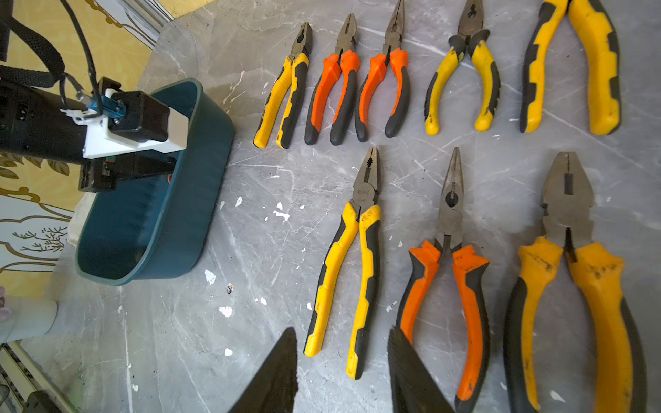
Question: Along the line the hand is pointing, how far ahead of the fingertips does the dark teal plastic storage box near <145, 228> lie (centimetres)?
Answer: Approx. 23.4 cm.

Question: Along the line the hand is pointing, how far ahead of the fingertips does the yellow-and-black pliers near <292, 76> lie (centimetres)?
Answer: Approx. 27.1 cm.

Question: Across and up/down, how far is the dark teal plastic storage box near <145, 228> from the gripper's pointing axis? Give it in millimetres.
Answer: Shift 292 mm to the left and 94 mm down.

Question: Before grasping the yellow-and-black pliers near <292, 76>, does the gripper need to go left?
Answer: yes

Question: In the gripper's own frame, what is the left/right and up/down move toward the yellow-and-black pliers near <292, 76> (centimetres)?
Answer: To line the gripper up with the yellow-and-black pliers near <292, 76> in its own frame, it should move 6.0 cm to the left and 9.6 cm up.

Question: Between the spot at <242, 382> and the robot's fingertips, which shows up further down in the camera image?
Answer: In the camera image, the spot at <242, 382> appears further down.

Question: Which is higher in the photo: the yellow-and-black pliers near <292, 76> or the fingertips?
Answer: The yellow-and-black pliers near <292, 76> is higher in the photo.

